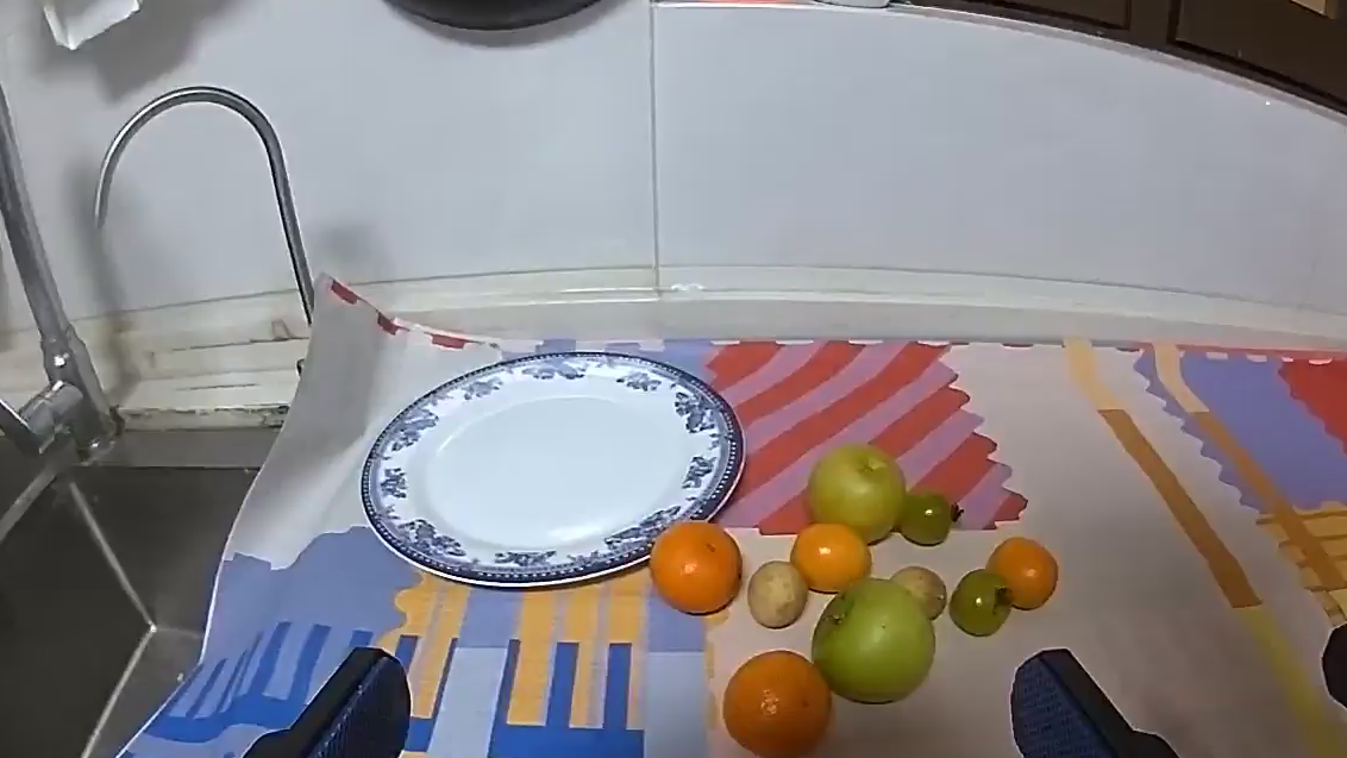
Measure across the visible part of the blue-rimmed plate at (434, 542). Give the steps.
Physical size ≈ 22.0 cm
Edge pixels: (361, 490), (744, 447)
Size in the image = √((744 − 361)² + (490 − 447)²) = 385 px
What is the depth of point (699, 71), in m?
0.427
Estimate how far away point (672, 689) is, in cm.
29.4
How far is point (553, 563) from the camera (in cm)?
33.6
